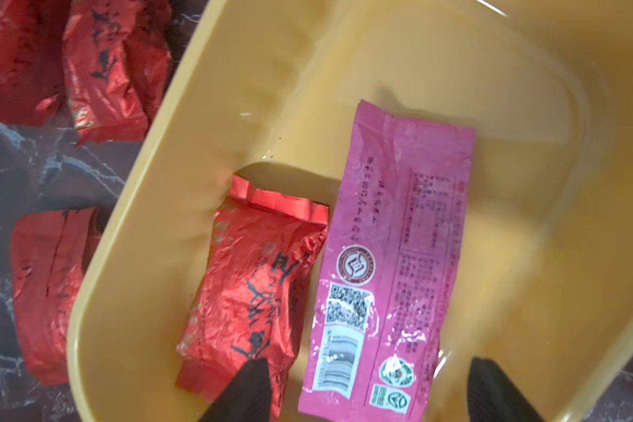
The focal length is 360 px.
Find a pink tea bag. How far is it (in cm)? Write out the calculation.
Location: (388, 269)
Opposite edges: (321, 264), (451, 292)
Apparent span = sqrt((451 - 321)^2 + (292 - 264)^2) = 133 px
Physical span: about 5.3 cm
Depth = focal length * physical span / apparent span = 360 * 5.3 / 133 = 14.3 cm
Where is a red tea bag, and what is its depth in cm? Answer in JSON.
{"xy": [121, 13], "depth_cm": 16.6}
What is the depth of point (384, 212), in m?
0.148
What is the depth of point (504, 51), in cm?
16.2
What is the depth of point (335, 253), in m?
0.146
